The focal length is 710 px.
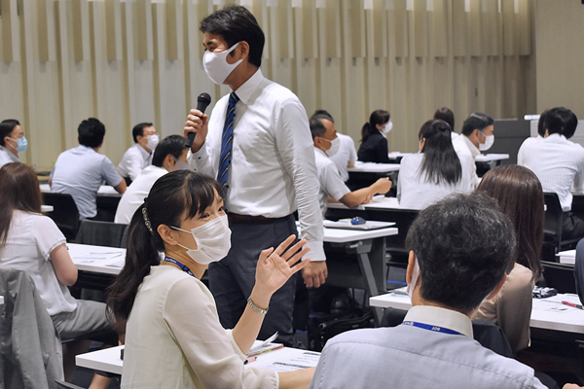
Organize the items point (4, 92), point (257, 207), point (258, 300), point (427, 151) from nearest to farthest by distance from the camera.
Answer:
point (258, 300) < point (257, 207) < point (427, 151) < point (4, 92)

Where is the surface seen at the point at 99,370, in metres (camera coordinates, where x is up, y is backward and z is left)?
(-0.54, -2.16, 0.59)

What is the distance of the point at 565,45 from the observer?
12.0m

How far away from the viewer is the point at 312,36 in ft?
34.2

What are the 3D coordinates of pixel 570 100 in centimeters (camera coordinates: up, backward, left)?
(160, -1205, -476)

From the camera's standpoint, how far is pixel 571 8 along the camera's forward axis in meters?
11.9

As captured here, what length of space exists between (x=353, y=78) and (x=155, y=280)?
959 cm

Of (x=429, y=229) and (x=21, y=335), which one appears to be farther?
(x=21, y=335)

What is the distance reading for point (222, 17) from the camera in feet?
8.43

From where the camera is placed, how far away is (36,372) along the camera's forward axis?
8.86 feet

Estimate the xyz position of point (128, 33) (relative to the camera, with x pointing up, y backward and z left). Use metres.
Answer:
(2.02, -8.84, 2.04)

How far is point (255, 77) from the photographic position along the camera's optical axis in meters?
2.69

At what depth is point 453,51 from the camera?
12.1m

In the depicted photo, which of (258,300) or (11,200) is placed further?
(11,200)

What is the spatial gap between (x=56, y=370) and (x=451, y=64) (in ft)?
34.2

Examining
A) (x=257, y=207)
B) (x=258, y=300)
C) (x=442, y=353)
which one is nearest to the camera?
(x=442, y=353)

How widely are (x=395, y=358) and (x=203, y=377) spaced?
0.67m

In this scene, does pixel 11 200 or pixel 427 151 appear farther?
pixel 427 151

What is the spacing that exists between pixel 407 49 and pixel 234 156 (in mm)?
9422

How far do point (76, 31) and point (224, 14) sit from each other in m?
6.57

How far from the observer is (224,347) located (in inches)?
65.6

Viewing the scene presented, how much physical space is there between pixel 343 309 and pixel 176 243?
2.91 m

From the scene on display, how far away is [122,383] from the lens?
5.56 ft
